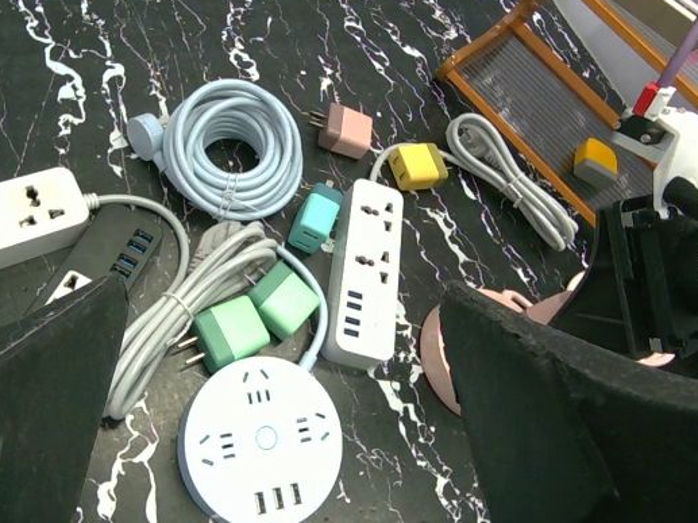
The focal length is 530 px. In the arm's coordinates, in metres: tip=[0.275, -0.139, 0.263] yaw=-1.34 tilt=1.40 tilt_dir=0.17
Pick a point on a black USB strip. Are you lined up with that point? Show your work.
Black USB strip: pixel (122, 239)
Going straight down, the gripper lands at: (162, 424)
Error right in the picture ≈ -0.047 m
Error up in the picture ≈ 0.117 m
Picture right, in the arm's axes = (cos(yaw), sin(yaw)) = (cos(-1.34), sin(-1.34)) = (0.229, -0.973)
Picture up, in the arm's axes = (-sin(yaw), cos(yaw)) = (0.973, 0.229)
Move = error right * picture right + error up * picture up = -0.047 * (0.229, -0.973) + 0.117 * (0.973, 0.229) = (0.103, 0.073) m
Target = tip + move = (0.275, -0.139) + (0.103, 0.073) = (0.378, -0.066) m
Distance to move = sqrt(0.103^2 + 0.073^2) = 0.126 m
Lined up (within 0.02 m)? 0.126 >= 0.02, so no
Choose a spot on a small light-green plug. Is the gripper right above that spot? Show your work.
Small light-green plug: pixel (230, 329)
Going straight down, the gripper lands at: (162, 424)
Error right in the picture ≈ 0.036 m
Error up in the picture ≈ 0.062 m
Picture right, in the arm's axes = (cos(yaw), sin(yaw)) = (cos(-1.34), sin(-1.34)) = (0.229, -0.973)
Picture up, in the arm's axes = (-sin(yaw), cos(yaw)) = (0.973, 0.229)
Move = error right * picture right + error up * picture up = 0.036 * (0.229, -0.973) + 0.062 * (0.973, 0.229) = (0.069, -0.021) m
Target = tip + move = (0.275, -0.139) + (0.069, -0.021) = (0.344, -0.160) m
Distance to move = sqrt(0.069^2 + (-0.021)^2) = 0.072 m
Lined up (within 0.02 m)? 0.072 >= 0.02, so no
